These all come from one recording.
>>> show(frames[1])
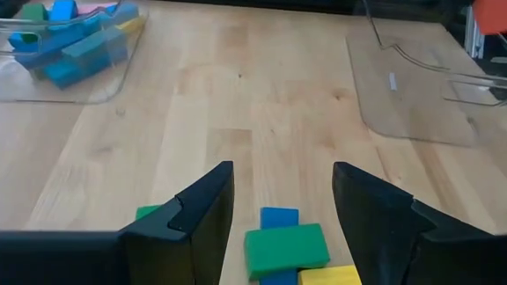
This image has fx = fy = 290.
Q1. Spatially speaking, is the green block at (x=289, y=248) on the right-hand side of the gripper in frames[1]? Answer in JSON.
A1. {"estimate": true}

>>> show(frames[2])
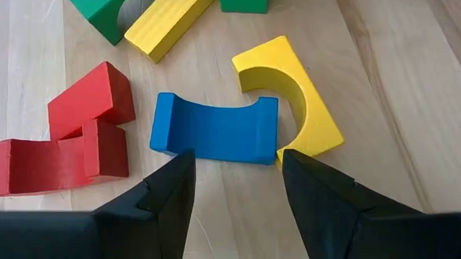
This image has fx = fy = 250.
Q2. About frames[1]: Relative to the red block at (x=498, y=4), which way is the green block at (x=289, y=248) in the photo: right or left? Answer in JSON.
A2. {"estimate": "left"}

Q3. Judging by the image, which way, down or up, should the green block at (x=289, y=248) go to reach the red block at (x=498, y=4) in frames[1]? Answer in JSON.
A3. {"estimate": "up"}

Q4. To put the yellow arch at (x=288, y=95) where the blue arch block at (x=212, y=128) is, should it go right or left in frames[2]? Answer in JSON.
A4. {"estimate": "left"}

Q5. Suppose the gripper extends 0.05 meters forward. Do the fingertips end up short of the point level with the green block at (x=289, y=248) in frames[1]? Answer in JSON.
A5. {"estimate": true}

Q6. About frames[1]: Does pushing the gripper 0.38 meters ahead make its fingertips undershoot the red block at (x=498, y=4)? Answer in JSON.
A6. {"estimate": false}

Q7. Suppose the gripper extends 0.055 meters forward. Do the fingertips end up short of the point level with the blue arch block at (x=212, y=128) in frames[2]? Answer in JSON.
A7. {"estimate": false}

